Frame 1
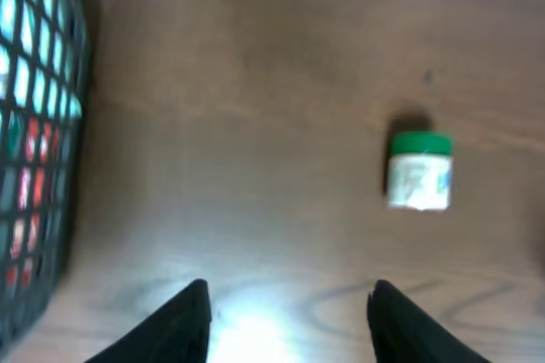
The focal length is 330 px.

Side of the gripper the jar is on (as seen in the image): right
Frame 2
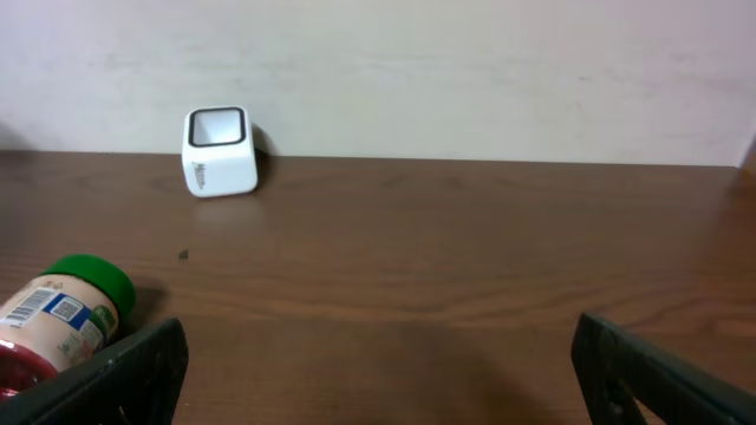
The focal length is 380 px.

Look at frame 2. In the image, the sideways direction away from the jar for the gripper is right.
